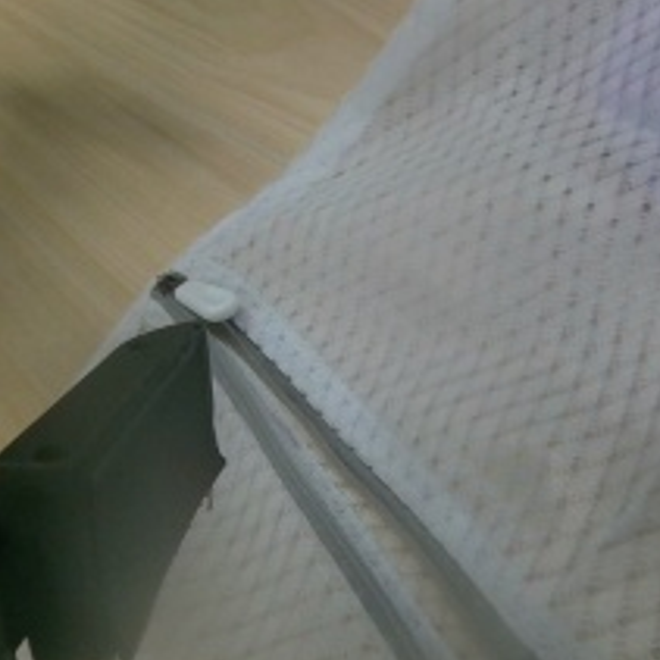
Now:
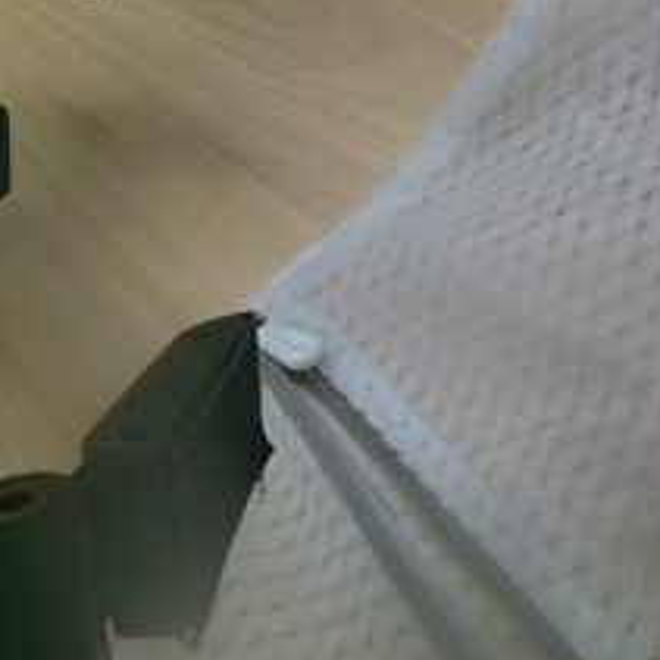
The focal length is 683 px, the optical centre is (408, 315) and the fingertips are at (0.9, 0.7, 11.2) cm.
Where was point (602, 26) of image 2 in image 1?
[493, 19]
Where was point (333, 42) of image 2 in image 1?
[258, 28]
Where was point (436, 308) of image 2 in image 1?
[345, 269]
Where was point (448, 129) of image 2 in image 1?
[359, 109]
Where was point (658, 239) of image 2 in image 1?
[553, 217]
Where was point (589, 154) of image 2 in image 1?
[481, 132]
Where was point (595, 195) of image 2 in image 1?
[487, 170]
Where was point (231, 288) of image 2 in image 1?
[156, 252]
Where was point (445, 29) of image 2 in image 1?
[361, 19]
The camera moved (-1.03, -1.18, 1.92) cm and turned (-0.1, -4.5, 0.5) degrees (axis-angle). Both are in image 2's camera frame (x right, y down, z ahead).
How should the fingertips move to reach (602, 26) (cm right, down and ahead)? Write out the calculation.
Match in image 1: (493, 19)
Lens distortion: small
Without the rotation = (493, 19) rotated by (0.1, 4.5, -0.5) degrees = (546, 13)
Disparity in x = 546 - 602 = -56 px
Pixels from centre = 546 - 408 = 138 px
Depth = (focal length * move right - pixels from centre * move ahead) / disparity = (683 * (-1.03) - 138 * 1.92) / (-56) = (-703.49 - 264.96) / (-56) = -968.45 / (-56) = 17.3 cm
Right of the camera = (x - centre x) * depth / focal length = (602 - 408) * 17.3 / 683 = 4.9 cm
Down from the camera = (y - centre y) * depth / focal length = (26 - 315) * 17.3 / 683 = -7.3 cm
Offset = (right, down, depth) - fingertips = (4.9, -7.3, 17.3) - (0.9, 0.7, 11.2) = (4.0, -8.0, 6.1) cm
Between the fingers? no
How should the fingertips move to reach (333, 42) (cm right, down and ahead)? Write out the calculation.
Match in image 1: (258, 28)
Lens distortion: small
Without the rotation = (258, 28) rotated by (0.1, 4.5, -0.5) degrees = (311, 32)
Disparity in x = 311 - 333 = -22 px
Pixels from centre = 311 - 408 = -97 px
Depth = (focal length * move right - pixels from centre * move ahead) / disparity = (683 * (-1.03) - (-97) * 1.92) / (-22) = (-703.49 - (-186.24)) / (-22) = -517.25 / (-22) = 23.5 cm
Right of the camera = (x - centre x) * depth / focal length = (333 - 408) * 23.5 / 683 = -2.6 cm
Down from the camera = (y - centre y) * depth / focal length = (42 - 315) * 23.5 / 683 = -9.4 cm
Offset = (right, down, depth) - fingertips = (-2.6, -9.4, 23.5) - (0.9, 0.7, 11.2) = (-3.5, -10.1, 12.3) cm
Between the fingers? no
